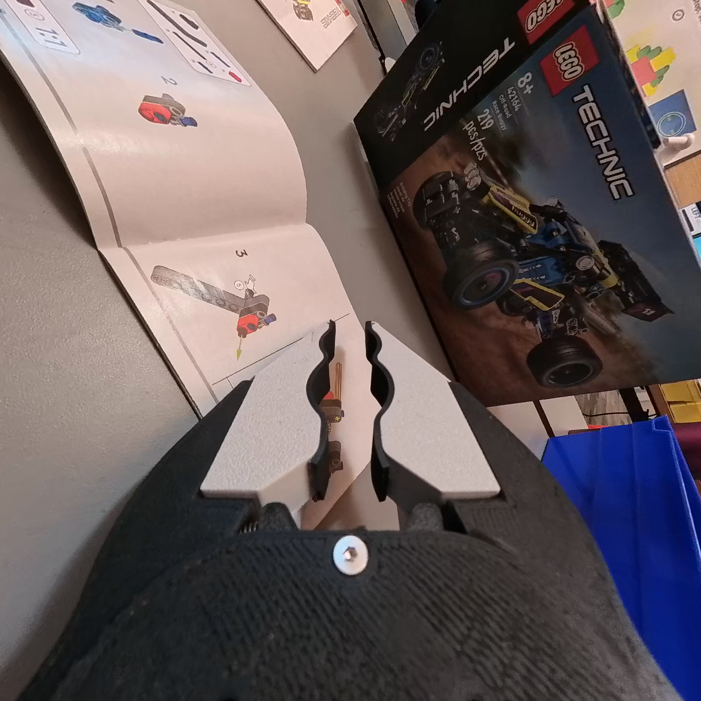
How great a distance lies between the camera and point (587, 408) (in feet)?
9.128

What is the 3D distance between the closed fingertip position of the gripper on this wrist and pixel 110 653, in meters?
0.130

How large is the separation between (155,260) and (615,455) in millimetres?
374

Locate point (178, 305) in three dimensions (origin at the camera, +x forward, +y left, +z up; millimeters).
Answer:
(116, 68, 18)

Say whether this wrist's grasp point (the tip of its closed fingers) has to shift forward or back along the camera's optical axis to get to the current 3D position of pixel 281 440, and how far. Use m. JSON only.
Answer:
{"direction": "back", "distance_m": 0.079}

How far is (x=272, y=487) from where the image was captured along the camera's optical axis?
0.064 meters

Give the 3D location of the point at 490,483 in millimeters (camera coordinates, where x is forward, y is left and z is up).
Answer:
(65, -31, -29)

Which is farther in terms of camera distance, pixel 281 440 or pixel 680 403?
pixel 680 403

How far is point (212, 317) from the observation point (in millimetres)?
123

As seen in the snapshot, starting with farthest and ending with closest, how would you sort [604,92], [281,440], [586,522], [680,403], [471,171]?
[680,403]
[586,522]
[471,171]
[604,92]
[281,440]

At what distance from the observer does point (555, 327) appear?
18.4 centimetres

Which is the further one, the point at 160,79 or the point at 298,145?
the point at 298,145

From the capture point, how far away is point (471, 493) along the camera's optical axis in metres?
0.063

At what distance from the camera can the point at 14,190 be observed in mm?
94

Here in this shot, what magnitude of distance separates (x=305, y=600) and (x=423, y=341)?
0.199m

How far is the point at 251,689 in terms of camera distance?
0.037 m

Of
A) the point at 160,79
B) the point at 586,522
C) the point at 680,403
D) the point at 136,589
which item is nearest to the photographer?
the point at 136,589

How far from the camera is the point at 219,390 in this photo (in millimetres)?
118

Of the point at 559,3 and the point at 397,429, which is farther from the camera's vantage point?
the point at 559,3

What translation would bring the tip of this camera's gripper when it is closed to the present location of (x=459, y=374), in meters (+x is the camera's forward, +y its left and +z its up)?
(0.084, -0.088, -0.034)

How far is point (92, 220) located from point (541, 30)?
0.748 ft

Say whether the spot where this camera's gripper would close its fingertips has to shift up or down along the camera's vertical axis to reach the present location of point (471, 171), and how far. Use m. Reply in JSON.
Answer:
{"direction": "up", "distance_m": 0.101}

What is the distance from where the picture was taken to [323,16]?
25.4 cm

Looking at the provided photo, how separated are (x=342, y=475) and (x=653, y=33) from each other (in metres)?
0.372

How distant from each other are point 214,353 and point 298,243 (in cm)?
8.0

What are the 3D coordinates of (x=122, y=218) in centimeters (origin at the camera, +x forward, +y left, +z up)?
(10.5, 8.2, 4.7)

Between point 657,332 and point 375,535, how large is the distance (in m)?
0.194
